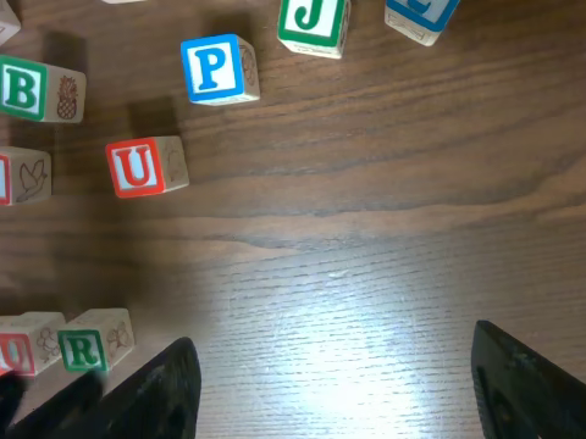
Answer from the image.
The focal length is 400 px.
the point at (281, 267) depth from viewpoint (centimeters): 24.9
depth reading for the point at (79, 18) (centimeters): 24.1
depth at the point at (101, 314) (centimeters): 27.4
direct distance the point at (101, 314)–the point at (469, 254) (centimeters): 23.9
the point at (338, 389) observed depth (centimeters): 25.9
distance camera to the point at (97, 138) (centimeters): 25.5
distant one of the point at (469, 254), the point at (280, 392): point at (280, 392)
